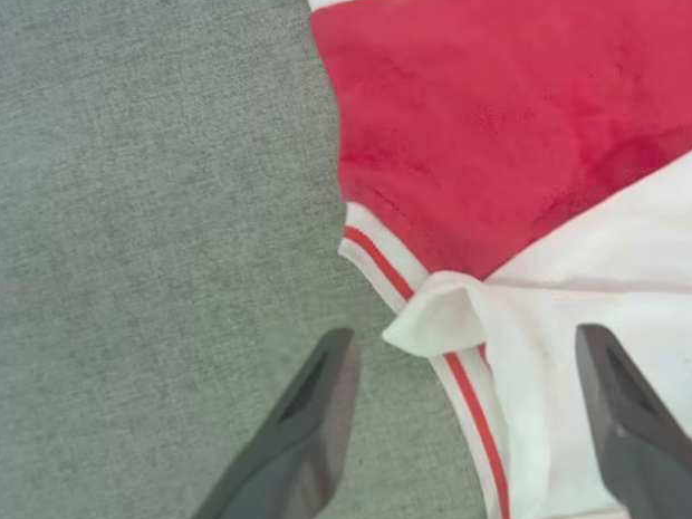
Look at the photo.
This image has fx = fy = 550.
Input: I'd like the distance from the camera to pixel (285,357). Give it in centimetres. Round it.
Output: It's roughly 17 centimetres from the lens.
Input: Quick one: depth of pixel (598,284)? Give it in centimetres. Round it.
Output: It's roughly 14 centimetres from the lens.
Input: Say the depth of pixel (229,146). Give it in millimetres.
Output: The depth is 177 millimetres.
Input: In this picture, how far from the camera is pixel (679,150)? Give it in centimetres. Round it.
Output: Roughly 14 centimetres from the viewpoint.
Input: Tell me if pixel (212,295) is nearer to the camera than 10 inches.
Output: Yep
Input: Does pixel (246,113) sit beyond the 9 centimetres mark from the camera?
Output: Yep
